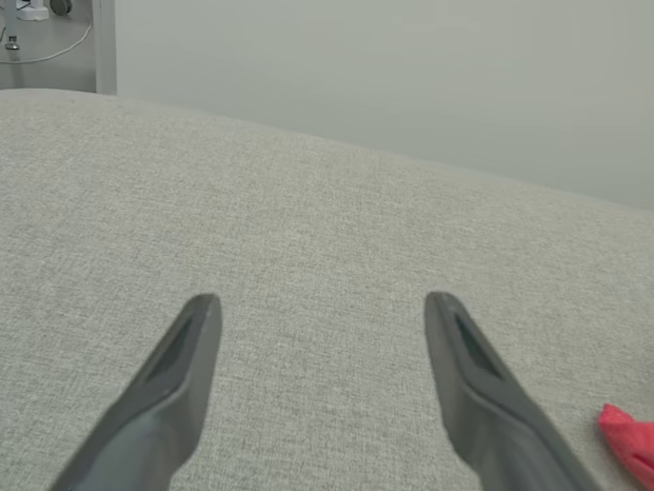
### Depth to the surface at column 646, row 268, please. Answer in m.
The camera is separated from the surface at column 646, row 268 by 0.372 metres.

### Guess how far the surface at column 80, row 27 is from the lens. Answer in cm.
The surface at column 80, row 27 lies at roughly 170.3 centimetres from the camera.

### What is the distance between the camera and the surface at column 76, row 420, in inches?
The estimated depth of the surface at column 76, row 420 from the camera is 7.5 inches.

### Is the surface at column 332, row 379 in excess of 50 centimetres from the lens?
no

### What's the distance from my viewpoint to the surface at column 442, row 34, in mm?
The camera sees the surface at column 442, row 34 at a depth of 636 millimetres.

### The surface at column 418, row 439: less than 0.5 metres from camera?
yes

